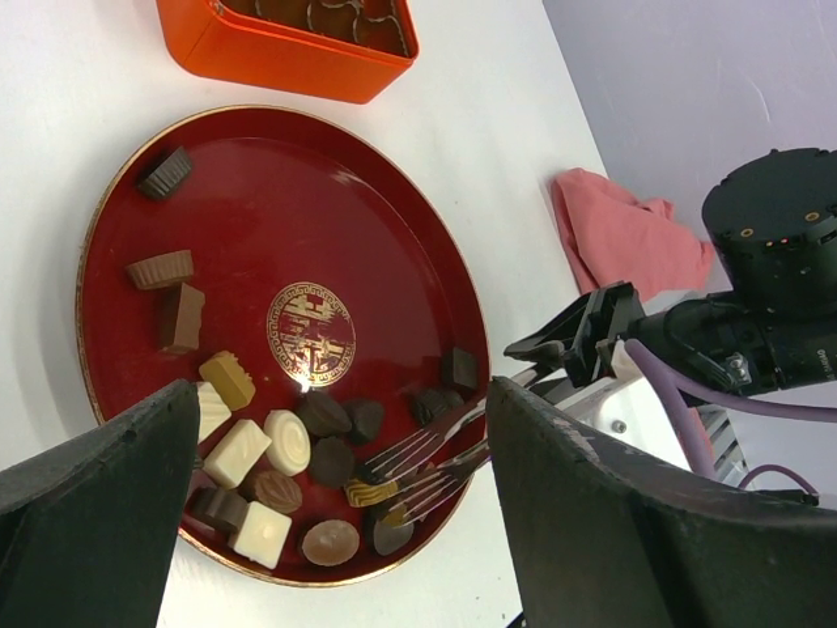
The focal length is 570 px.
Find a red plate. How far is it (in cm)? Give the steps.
Position in the image: (294, 209)
Edges: (281, 408), (288, 109)
Size in the image = √((288 − 281)² + (408 − 109)²) = 299 px
True size ≈ 19.9 cm
Distance = focal length × true size / size in the image = 570 × 19.9 / 299 = 37.9 cm
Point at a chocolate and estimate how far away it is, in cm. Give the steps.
Position in the image: (332, 457)
Edges: (327, 487), (337, 438)
Size in the image = √((337 − 327)² + (487 − 438)²) = 50 px
True size ≈ 2.9 cm
Distance = focal length × true size / size in the image = 570 × 2.9 / 50 = 33.1 cm
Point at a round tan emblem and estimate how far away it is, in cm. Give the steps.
Position in the image: (309, 326)
Edges: (311, 283), (311, 385)
Size in the image = 385 − 283 = 102 px
True size ≈ 6.9 cm
Distance = focal length × true size / size in the image = 570 × 6.9 / 102 = 38.6 cm
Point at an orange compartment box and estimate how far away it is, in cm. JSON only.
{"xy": [239, 49], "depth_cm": 36.1}
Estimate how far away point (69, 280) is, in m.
0.290
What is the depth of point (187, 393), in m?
0.139
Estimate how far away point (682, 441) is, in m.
0.255
